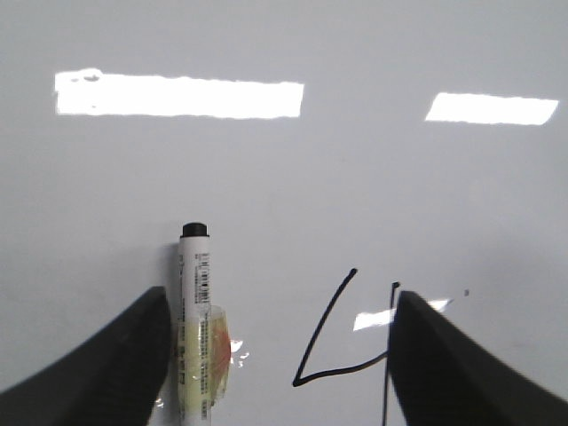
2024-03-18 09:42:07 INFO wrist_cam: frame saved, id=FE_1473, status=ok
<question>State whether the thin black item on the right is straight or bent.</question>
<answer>Bent</answer>
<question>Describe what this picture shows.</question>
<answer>A white, pen-like marker with a black end, a small yellow and reddish item beside it and a thin bent black item are seen against a plain grey surface with bright white patches, with dark blurry gripper fingers at the lower left and right.</answer>
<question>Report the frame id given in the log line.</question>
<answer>The frame id is FE_1473.</answer>
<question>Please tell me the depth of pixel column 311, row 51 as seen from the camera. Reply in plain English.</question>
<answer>Close to 308 millimetres.</answer>
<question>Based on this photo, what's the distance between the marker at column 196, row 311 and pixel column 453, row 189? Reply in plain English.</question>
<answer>Roughly 230 millimetres.</answer>
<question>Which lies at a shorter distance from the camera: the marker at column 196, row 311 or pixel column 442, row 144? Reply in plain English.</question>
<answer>The marker at column 196, row 311.</answer>
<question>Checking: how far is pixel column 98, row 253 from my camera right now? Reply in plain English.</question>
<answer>232 millimetres from the camera.</answer>
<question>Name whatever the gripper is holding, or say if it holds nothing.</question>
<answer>Nothing, as far as can be seen</answer>
